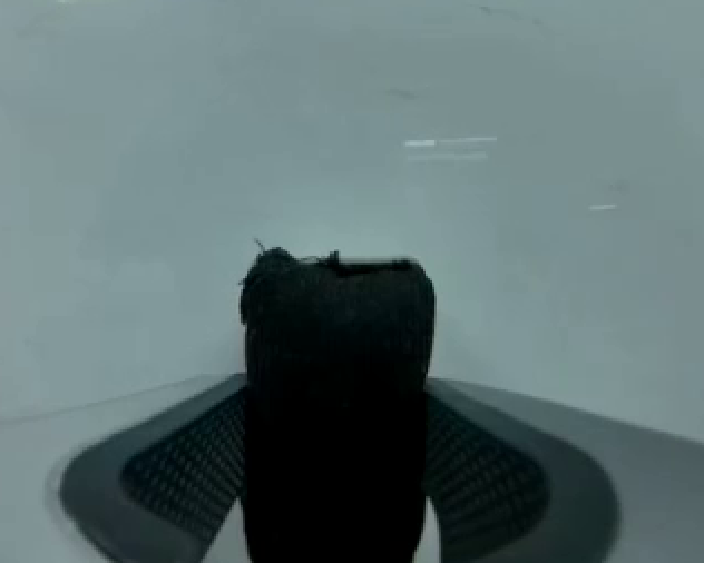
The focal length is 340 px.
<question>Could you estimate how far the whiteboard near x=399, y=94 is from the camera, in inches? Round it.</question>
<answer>The whiteboard near x=399, y=94 sits about 5 inches away.</answer>
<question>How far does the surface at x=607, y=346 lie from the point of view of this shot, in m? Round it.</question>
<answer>Somewhere near 0.13 metres.</answer>
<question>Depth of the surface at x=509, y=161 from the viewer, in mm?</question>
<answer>129 millimetres, roughly.</answer>
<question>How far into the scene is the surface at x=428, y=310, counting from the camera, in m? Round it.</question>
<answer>0.10 metres.</answer>
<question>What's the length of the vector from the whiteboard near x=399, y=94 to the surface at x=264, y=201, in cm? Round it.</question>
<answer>Looks like 8 centimetres.</answer>
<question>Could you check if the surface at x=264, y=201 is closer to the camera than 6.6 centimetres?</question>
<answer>No</answer>
